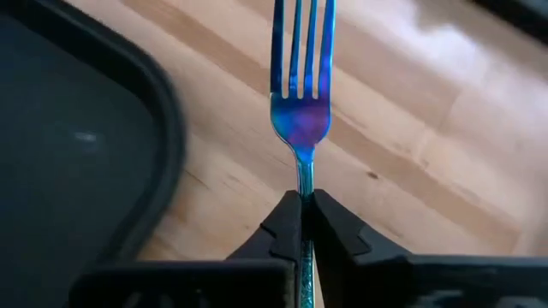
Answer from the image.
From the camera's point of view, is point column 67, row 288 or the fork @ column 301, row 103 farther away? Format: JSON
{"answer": "point column 67, row 288"}
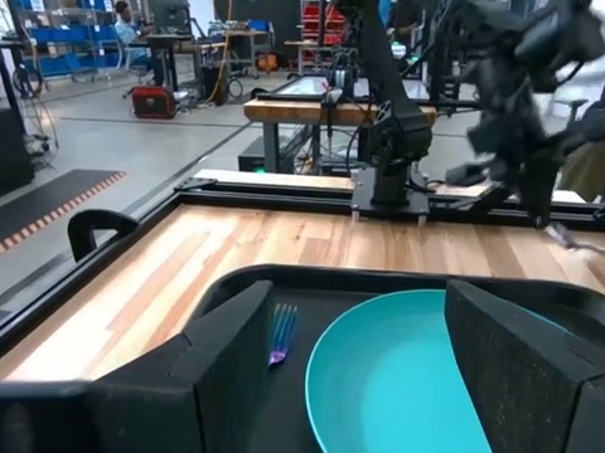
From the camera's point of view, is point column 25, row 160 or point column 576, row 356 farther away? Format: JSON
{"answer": "point column 25, row 160"}
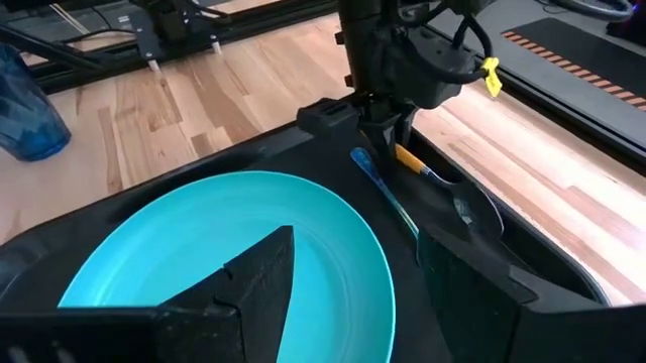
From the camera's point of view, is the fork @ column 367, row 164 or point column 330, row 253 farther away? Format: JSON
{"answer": "fork @ column 367, row 164"}
